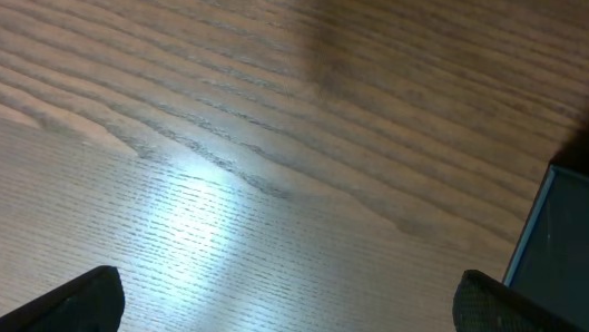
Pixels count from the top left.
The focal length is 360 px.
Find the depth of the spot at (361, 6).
around 18.6cm

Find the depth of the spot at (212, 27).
around 19.1cm

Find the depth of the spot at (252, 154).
around 21.0cm

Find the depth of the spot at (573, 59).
around 18.8cm

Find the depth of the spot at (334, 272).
around 22.9cm

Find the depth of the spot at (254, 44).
around 19.3cm

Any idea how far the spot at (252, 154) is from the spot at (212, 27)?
around 7.3cm

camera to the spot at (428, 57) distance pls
around 19.1cm

